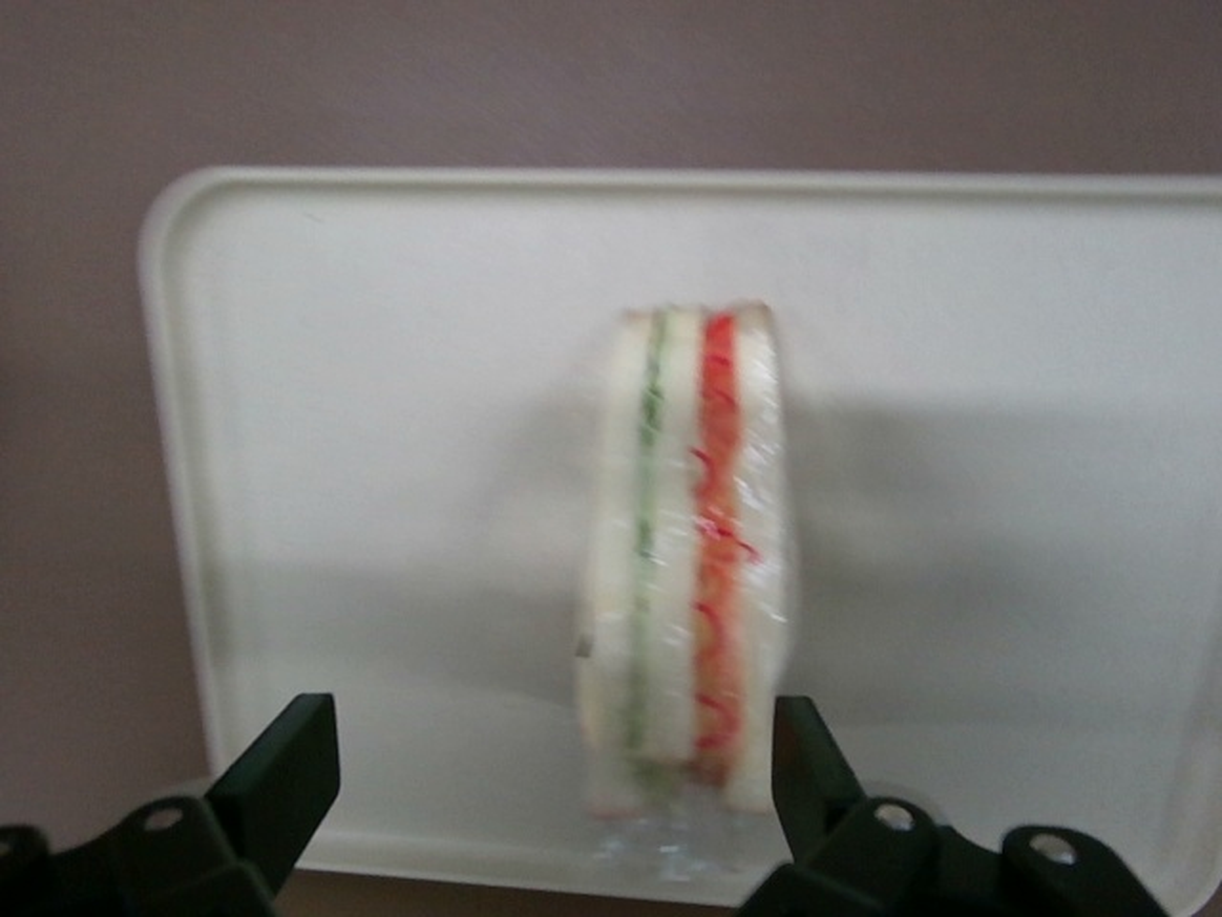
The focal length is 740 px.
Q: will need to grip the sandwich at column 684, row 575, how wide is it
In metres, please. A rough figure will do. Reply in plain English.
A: To grasp the sandwich at column 684, row 575, the gripper must open about 0.05 metres.
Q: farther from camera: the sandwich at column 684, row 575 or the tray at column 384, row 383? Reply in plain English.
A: For the sandwich at column 684, row 575 versus the tray at column 384, row 383, the deeper object is the tray.
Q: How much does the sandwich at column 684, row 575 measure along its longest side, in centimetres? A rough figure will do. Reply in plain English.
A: From one end to the other, the sandwich at column 684, row 575 is roughly 13 centimetres.
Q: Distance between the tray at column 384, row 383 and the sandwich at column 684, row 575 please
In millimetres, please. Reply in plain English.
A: Between the tray at column 384, row 383 and the sandwich at column 684, row 575, the distance is 131 millimetres.
